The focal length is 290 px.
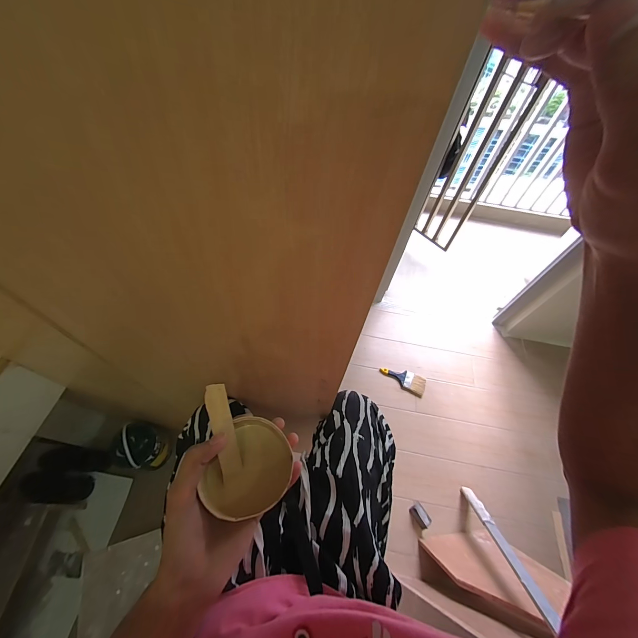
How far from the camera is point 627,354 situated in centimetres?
18.7

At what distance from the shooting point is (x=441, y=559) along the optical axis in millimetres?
1027

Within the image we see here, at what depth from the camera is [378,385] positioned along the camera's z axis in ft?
4.986

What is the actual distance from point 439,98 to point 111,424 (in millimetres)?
1570

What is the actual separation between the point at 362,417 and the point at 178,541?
0.424 m

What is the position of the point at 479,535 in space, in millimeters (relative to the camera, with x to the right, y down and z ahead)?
(634, 856, 1151)

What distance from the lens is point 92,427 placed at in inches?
47.73

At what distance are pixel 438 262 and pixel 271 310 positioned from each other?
1854 millimetres

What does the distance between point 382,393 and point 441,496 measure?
50.3 centimetres

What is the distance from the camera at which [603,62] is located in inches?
3.76

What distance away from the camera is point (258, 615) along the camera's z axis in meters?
0.392

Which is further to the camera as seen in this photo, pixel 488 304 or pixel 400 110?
pixel 488 304

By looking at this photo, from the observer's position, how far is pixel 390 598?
1.420ft

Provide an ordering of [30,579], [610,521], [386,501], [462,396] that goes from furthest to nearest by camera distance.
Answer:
[462,396]
[30,579]
[386,501]
[610,521]

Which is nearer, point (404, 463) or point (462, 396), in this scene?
point (404, 463)

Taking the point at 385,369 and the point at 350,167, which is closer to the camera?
the point at 350,167

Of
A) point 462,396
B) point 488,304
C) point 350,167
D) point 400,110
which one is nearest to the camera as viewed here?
point 400,110

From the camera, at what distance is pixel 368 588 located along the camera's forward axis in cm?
44.5

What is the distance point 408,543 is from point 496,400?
776mm

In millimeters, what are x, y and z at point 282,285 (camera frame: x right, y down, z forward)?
(-34, -31, 272)

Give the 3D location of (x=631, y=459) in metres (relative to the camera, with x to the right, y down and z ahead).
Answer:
(0.237, 0.107, 0.220)

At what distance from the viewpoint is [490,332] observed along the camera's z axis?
1.642 metres

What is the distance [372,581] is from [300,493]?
0.165m
